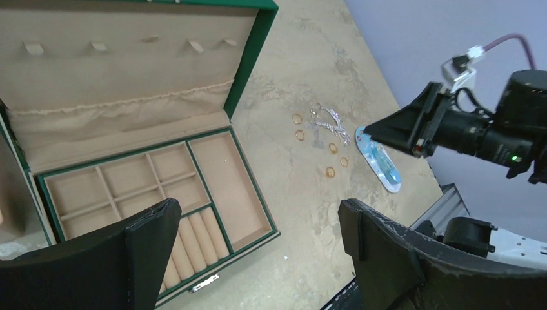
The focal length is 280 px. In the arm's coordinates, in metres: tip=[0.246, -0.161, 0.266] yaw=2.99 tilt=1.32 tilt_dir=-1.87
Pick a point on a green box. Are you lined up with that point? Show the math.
Green box: pixel (122, 82)
Spot straight below the gripper: (168, 252)
Gap right in the image: about -0.090 m
Gap up in the image: about 0.129 m
Image right, in the arm's axes = (cos(yaw), sin(yaw)) = (cos(2.99), sin(2.99)) = (-0.989, 0.151)
Image up, in the arm's axes = (-sin(yaw), cos(yaw)) = (-0.151, -0.989)
Move = gap right * image right + gap up * image up = -0.090 * (-0.989, 0.151) + 0.129 * (-0.151, -0.989) = (0.070, -0.141) m
Target = tip + move = (0.246, -0.161) + (0.070, -0.141) = (0.316, -0.302) m
Length of the move = sqrt(0.070^2 + (-0.141)^2) = 0.157 m
Lined up (within 0.02 m)? 0.157 >= 0.02, so no
